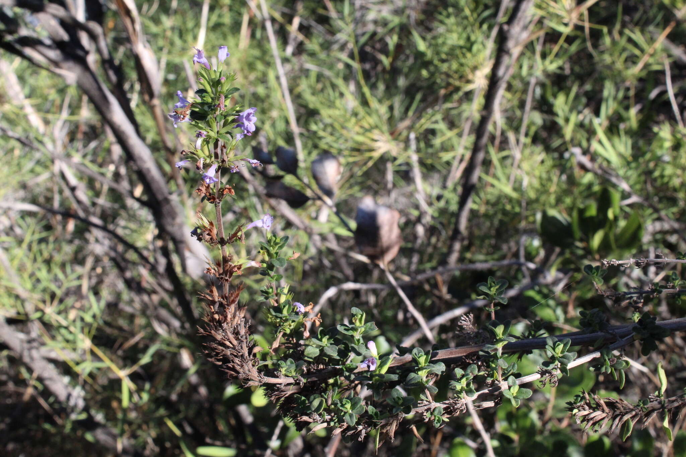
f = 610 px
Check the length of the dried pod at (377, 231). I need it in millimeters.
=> about 25 mm
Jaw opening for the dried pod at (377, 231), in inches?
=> about 0.6 in
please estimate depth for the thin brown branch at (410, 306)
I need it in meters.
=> about 0.213 m
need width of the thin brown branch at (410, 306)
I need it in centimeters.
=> about 0.2 cm
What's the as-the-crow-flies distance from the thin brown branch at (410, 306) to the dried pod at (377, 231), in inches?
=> about 1.1 in
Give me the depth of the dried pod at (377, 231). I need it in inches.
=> about 8.4 in
